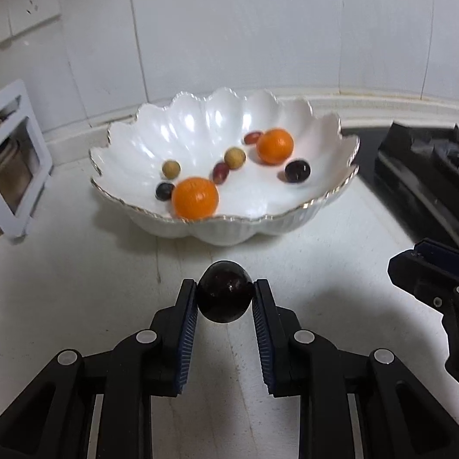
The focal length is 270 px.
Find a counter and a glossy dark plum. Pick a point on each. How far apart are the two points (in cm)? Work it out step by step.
Counter: pixel (76, 293), depth ≈ 21.4 cm
Glossy dark plum: pixel (224, 293), depth ≈ 11.0 cm
Offset in the image plane ≈ 14.3 cm
Depth offset = 21.4 - 11.0 = 10.4 cm
Straight-line distance = sqrt(offset in the image plane^2 + depth offset^2) = sqrt(14.3^2 + 10.4^2) = 17.7 cm
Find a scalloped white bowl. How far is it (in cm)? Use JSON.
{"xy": [150, 141], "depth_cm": 33.0}
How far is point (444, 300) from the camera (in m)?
0.084
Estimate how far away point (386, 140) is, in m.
0.311
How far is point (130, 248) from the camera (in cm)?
25.1
